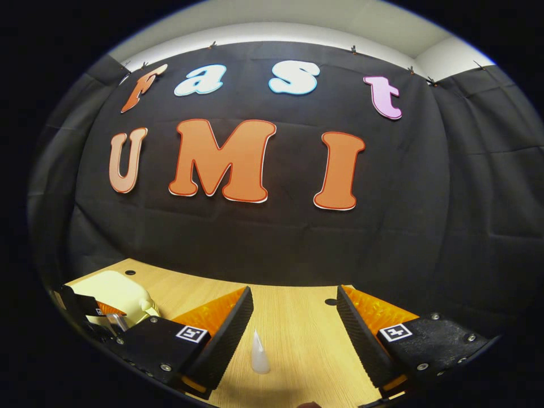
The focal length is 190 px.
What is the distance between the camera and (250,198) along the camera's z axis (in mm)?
603

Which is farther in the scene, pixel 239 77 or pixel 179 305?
pixel 239 77

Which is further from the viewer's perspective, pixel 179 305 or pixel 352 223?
pixel 352 223

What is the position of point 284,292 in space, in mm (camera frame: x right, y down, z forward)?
(41, 382, 616)

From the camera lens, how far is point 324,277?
0.653 m

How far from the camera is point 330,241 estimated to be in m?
0.626

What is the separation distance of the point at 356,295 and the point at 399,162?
27.55 inches

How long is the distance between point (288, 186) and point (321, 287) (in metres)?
0.482

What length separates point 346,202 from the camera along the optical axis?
605mm

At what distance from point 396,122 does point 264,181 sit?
2.050 feet

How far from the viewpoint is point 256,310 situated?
0.487m

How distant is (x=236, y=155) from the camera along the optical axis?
0.585 m

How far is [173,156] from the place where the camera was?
59.0 centimetres

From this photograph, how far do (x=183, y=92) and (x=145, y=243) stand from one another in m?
0.749

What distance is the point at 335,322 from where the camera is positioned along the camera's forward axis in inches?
16.20

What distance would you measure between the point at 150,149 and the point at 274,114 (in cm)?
51.3

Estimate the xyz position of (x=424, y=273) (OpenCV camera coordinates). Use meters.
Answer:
(0.703, 0.372, 0.564)

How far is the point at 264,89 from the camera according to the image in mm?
566

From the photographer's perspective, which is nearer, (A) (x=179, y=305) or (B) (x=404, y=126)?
(A) (x=179, y=305)

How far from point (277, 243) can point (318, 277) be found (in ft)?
0.786

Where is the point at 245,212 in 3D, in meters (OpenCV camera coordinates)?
(-0.092, 0.031, 0.615)
